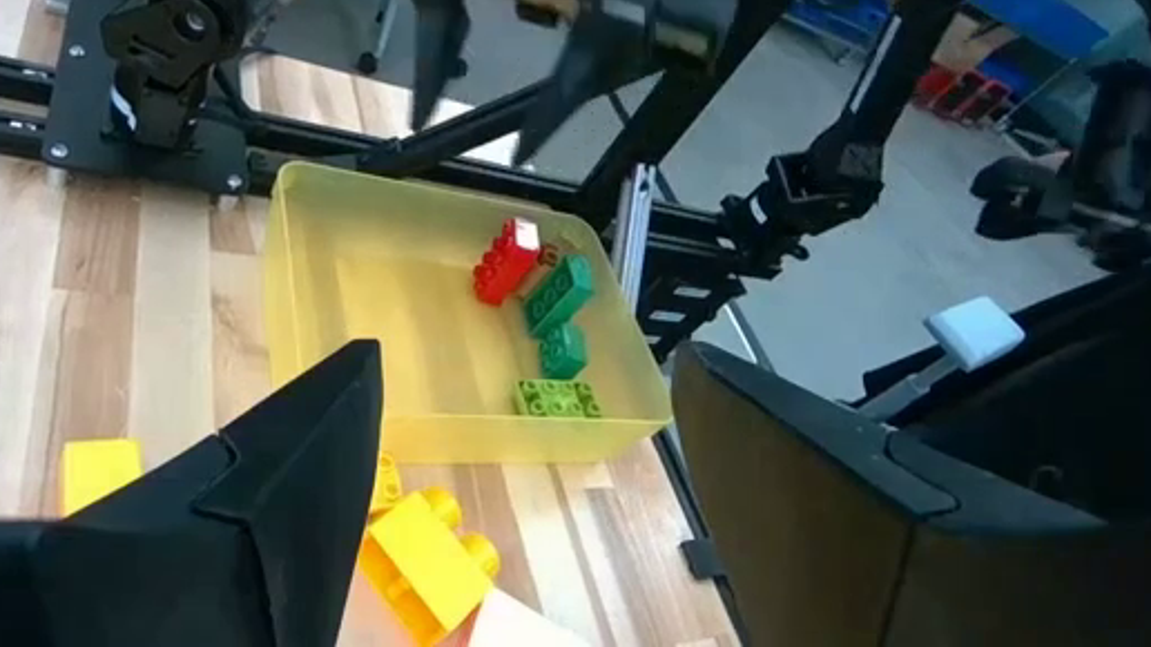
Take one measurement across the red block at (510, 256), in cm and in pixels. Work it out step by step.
Physical span ≈ 7.0 cm
Endpoints: (481, 300), (532, 224)
Apparent span = sqrt((532 - 481)^2 + (300 - 224)^2) = 92 px
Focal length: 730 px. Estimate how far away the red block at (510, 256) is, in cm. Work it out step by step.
Distance = focal length * physical span / apparent span = 730 * 7.0 / 92 = 55.5 cm
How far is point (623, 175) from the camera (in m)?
0.609
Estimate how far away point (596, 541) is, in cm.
45.9
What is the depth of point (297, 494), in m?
0.068
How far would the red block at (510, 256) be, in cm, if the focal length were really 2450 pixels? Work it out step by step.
Distance = focal length * physical span / apparent span = 2450 * 7.0 / 92 = 186.4 cm
